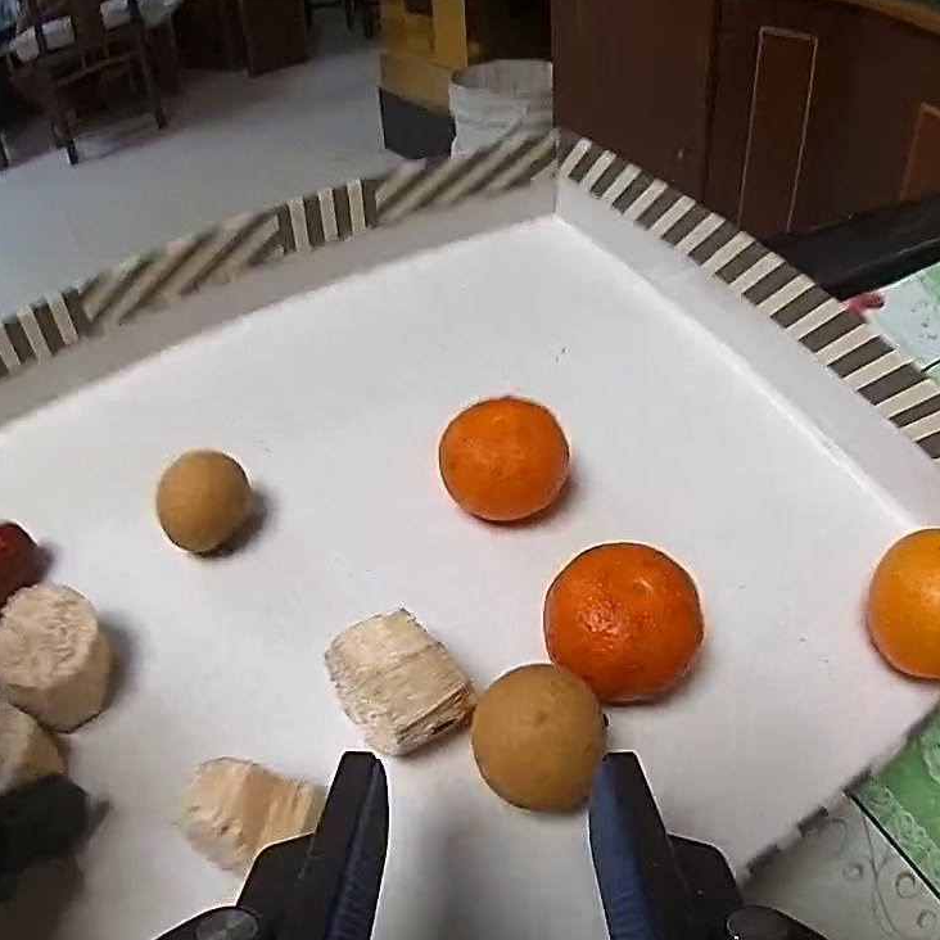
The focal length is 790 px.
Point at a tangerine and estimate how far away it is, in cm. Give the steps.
Position in the image: (622, 619)
Edges: (563, 569), (687, 672)
Span in pixels = √((687 − 563)² + (672 − 569)²) = 161 px
True span ≈ 3.2 cm
Depth = focal length × true span ÷ span in pixels = 790 × 3.2 ÷ 161 = 15.7 cm
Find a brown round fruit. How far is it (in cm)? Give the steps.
Position in the image: (536, 735)
Edges: (537, 664), (537, 810)
Span in pixels = 810 − 664 = 146 px
True span ≈ 2.7 cm
Depth = focal length × true span ÷ span in pixels = 790 × 2.7 ÷ 146 = 14.6 cm
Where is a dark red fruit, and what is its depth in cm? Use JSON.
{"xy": [1, 561], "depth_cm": 17.2}
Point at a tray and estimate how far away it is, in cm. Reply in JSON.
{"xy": [750, 434], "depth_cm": 21.2}
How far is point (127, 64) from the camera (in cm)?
235.0
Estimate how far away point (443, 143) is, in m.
1.881
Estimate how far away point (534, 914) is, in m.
0.139
